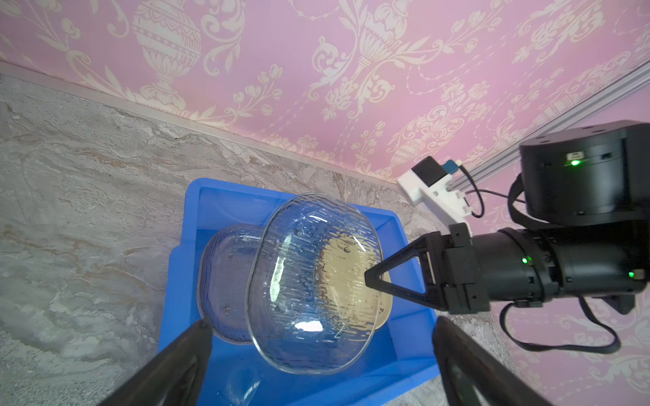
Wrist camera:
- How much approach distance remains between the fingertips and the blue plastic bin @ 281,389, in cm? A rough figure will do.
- Around 9 cm forward.
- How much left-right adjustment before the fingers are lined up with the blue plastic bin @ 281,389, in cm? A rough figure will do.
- Estimate: 5 cm left.
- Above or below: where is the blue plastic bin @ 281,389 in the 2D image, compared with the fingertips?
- The blue plastic bin @ 281,389 appears below the fingertips in the 2D image.
